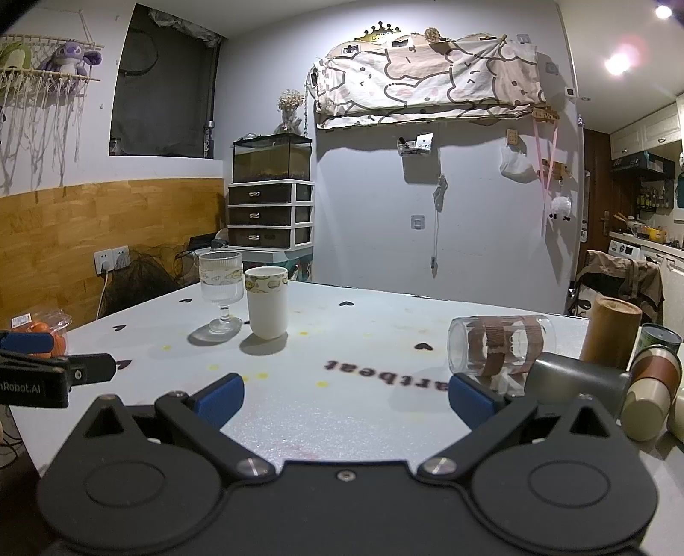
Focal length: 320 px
How much farther from the camera is the spot at pixel (298, 192) than the spot at pixel (529, 152)?
About 0.25 metres.
checking depth order, the spot at pixel (332, 32) or the spot at pixel (112, 93) nearer the camera?
The spot at pixel (112, 93).
Camera distance of the spot at pixel (265, 251)?
About 1.23 metres.
